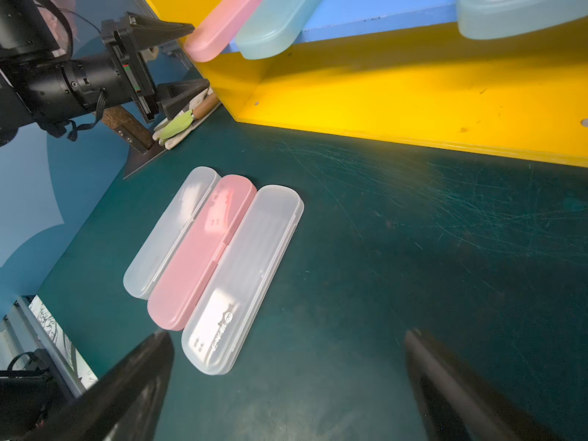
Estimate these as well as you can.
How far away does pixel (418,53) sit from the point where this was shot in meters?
0.358 metres or so.

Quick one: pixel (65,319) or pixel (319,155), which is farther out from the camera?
Pixel (65,319) is deeper.

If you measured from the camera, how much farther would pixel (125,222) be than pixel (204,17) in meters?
My estimate is 0.128 metres.

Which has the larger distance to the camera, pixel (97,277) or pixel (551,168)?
Pixel (97,277) is more distant.

